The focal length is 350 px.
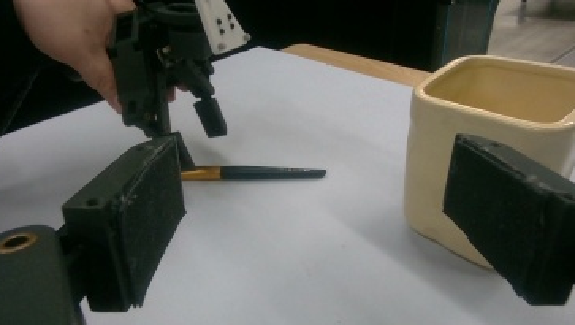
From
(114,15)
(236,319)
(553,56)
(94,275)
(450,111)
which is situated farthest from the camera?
(553,56)

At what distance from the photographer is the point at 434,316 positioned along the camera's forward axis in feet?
0.662

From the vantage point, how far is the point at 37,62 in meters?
0.290

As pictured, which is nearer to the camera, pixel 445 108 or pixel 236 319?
pixel 445 108

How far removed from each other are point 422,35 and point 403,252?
4.521 ft

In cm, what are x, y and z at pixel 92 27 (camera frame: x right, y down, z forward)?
(-15.2, -10.5, 26.9)

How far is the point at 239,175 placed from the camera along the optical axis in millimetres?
337

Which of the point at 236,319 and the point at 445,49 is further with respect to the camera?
the point at 445,49

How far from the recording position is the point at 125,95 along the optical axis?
259 millimetres

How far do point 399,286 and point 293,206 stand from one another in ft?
0.365

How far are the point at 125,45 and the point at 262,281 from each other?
19.8cm

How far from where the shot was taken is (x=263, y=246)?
0.267m

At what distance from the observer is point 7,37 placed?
0.268 m

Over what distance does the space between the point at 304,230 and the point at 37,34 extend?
25.7 cm

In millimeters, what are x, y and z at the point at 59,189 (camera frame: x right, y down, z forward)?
(-247, 29, 371)

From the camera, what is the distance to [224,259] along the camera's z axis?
261 mm

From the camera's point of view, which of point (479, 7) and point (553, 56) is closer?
point (479, 7)

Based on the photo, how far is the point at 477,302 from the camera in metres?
0.205

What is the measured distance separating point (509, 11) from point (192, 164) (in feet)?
11.762

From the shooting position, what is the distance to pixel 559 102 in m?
0.210

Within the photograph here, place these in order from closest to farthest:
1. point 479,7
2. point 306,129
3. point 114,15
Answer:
point 114,15, point 306,129, point 479,7

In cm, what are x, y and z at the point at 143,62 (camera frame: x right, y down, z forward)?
(-10.6, -7.4, 25.4)

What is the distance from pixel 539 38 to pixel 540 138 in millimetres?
2860
